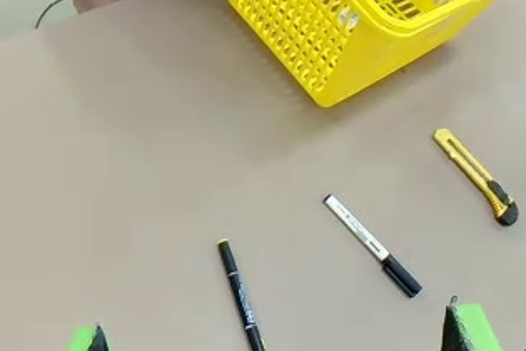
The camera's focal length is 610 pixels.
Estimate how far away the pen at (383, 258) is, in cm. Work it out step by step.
Actual size ≈ 13.8 cm
Endpoints: (327, 196), (416, 294)
Apparent size = √((416 − 327)² + (294 − 196)²) = 132 px
Distance from the camera = focal length × actual size / apparent size = 610 × 13.8 / 132 = 63.8 cm
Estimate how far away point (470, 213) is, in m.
0.668
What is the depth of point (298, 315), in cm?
55.1
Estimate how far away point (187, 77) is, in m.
0.657
